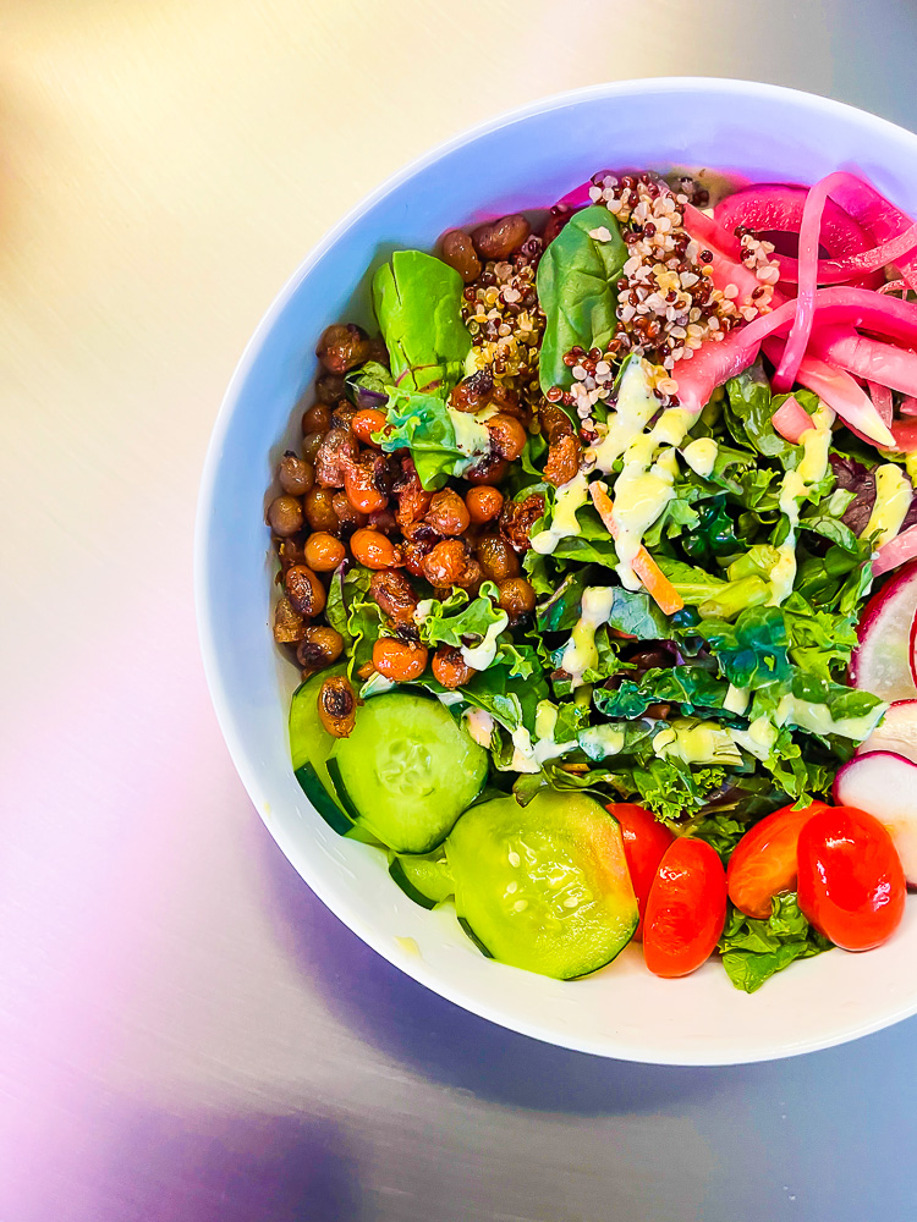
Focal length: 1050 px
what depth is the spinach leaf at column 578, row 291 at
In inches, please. 8.4
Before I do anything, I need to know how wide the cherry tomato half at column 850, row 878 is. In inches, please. 0.9
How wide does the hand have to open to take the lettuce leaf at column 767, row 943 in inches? 0.8
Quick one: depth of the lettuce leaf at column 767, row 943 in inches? 8.9
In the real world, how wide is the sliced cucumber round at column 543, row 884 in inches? 1.8
